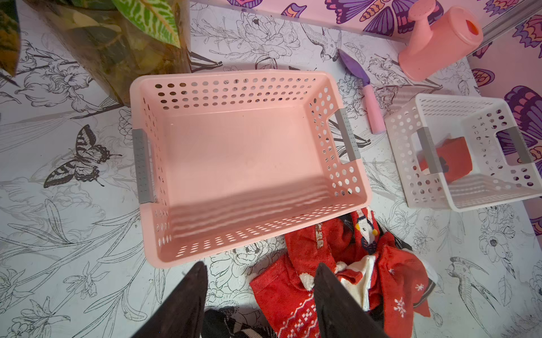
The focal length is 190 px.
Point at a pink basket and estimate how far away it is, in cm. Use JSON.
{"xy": [243, 176], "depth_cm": 31.3}
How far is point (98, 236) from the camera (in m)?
0.249
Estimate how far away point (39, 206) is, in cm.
24.0
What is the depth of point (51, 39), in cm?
29.1
